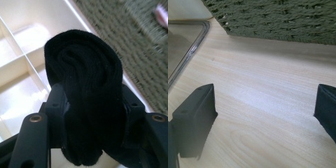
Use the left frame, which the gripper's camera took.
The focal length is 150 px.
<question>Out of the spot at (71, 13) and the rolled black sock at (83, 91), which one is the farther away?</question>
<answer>The spot at (71, 13).</answer>
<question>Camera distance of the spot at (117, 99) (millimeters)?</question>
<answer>75 millimeters from the camera.</answer>
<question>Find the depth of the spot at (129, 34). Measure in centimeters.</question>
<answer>Its depth is about 19.5 centimeters.</answer>
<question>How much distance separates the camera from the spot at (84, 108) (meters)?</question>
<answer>0.077 meters from the camera.</answer>
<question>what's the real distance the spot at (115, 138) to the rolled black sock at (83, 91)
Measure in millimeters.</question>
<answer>roughly 30 millimeters</answer>
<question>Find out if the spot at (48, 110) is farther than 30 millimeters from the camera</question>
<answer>yes</answer>
